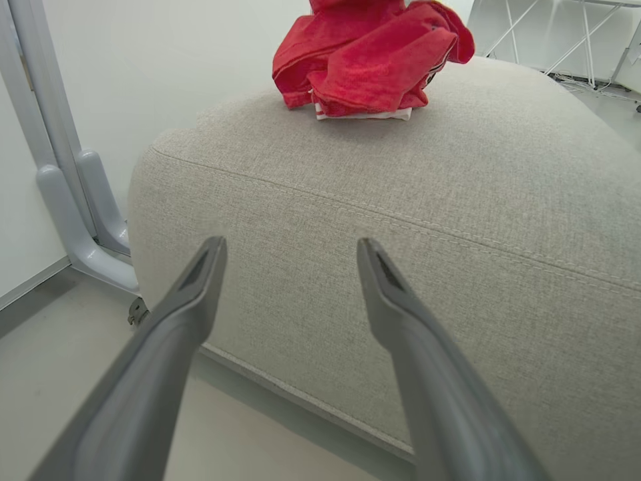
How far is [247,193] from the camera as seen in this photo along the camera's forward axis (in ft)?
0.883

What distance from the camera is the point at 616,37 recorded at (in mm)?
2681

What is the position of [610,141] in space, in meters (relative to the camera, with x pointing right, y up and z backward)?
(0.288, 0.099, -0.344)

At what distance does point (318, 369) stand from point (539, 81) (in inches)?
22.03

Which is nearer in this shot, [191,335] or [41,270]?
[191,335]

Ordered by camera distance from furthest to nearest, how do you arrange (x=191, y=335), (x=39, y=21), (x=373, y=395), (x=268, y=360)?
(x=39, y=21), (x=268, y=360), (x=373, y=395), (x=191, y=335)

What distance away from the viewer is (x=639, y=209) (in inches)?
9.70

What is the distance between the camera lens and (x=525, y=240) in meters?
0.229

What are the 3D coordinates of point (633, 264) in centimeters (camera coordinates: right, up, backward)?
(19.6, -1.5, -22.0)

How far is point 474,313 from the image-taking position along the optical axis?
0.748 feet

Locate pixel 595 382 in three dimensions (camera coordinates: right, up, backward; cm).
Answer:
(17.2, -8.9, -22.0)

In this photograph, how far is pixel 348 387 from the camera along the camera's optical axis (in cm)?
29.9

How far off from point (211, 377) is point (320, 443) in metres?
0.171

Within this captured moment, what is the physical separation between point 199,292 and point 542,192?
0.263m

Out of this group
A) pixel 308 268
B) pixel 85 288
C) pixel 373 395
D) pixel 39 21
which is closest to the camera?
pixel 308 268

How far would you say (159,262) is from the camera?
0.327 meters

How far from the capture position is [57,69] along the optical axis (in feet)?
1.344

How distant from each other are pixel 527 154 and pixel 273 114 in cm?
23.1

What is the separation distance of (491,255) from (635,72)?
357.7 centimetres

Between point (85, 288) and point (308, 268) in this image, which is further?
point (85, 288)

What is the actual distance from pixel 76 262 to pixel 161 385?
0.586 m

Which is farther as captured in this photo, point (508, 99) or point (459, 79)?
point (459, 79)

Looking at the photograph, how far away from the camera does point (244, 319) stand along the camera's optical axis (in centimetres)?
30.7
